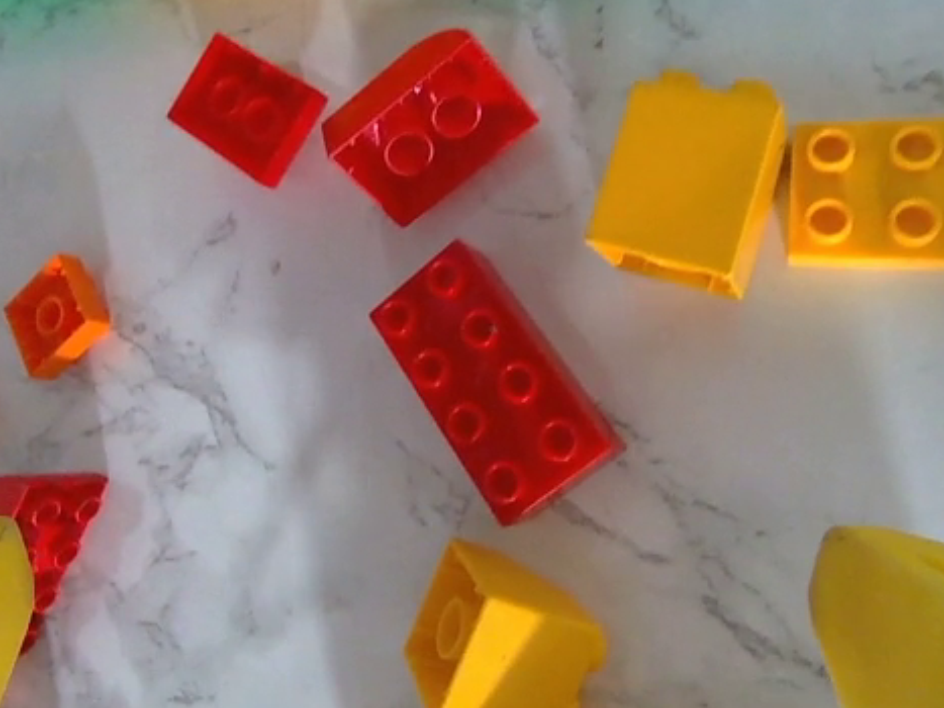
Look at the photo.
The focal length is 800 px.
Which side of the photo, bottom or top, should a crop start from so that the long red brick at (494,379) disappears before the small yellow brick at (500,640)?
Top.
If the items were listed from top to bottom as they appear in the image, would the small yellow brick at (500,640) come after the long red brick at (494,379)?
Yes.
